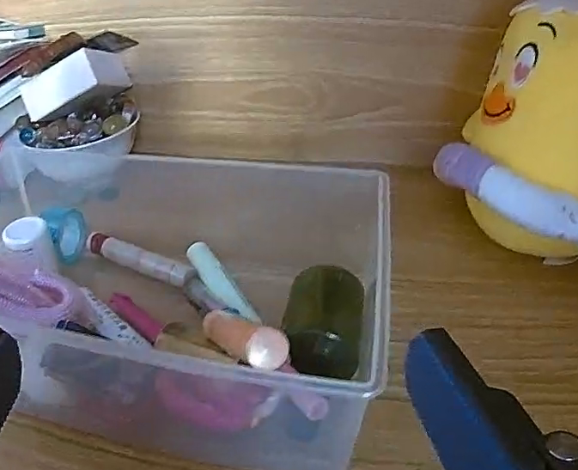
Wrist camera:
real distance the point at [178, 468] to the point at [526, 271] (inches): 10
real distance the point at [89, 384] to the point at [224, 49] (inches): 12
real distance the point at [63, 192] to the point at [351, 24] (inches): 10
